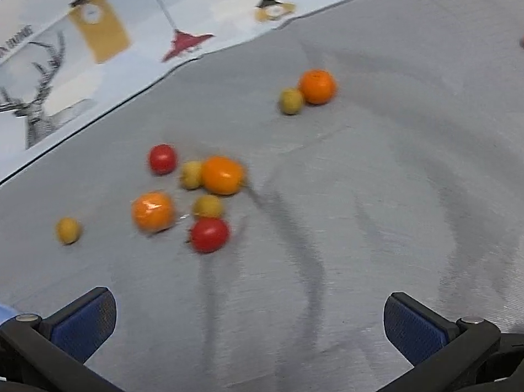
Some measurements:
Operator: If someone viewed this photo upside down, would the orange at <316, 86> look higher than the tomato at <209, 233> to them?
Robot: no
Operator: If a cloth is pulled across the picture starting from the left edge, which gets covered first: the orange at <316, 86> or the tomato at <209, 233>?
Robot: the tomato
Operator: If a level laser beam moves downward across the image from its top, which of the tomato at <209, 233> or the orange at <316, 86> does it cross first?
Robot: the orange
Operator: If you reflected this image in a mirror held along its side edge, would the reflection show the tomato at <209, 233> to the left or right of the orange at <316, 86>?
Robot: right
